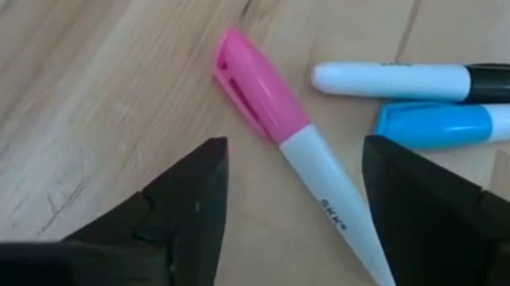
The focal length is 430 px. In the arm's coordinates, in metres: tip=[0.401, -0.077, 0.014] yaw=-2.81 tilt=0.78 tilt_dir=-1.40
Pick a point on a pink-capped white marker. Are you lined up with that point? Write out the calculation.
Pink-capped white marker: at (297, 149)
Where the gripper would land, going straight down: (282, 176)
Offset right in the image ≈ 0.003 m
Offset up in the image ≈ 0.005 m
Image right, in the arm's axes = (cos(yaw), sin(yaw)) = (cos(-2.81), sin(-2.81)) = (-0.946, -0.326)
Image up, in the arm's axes = (-sin(yaw), cos(yaw)) = (0.326, -0.946)
Move = offset right * image right + offset up * image up = 0.003 * (-0.946, -0.326) + 0.005 * (0.326, -0.946) = (-0.001, -0.006) m
Target = tip + move = (0.401, -0.077) + (-0.001, -0.006) = (0.400, -0.083) m
Length of the move = sqrt((-0.001)^2 + (-0.006)^2) = 0.006 m
Lined up (within 0.02 m)? 0.006 < 0.02, so yes
